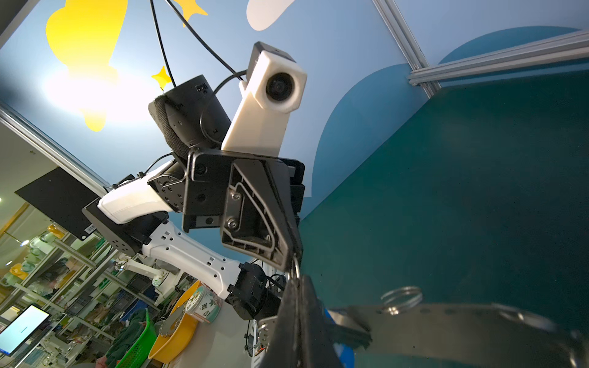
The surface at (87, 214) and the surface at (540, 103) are 0.838 m apart.
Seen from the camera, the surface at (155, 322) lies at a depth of 1.132 m.
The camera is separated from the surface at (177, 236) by 0.415 m.
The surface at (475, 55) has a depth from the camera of 0.516 m.
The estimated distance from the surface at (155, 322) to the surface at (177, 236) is 1.114 m.
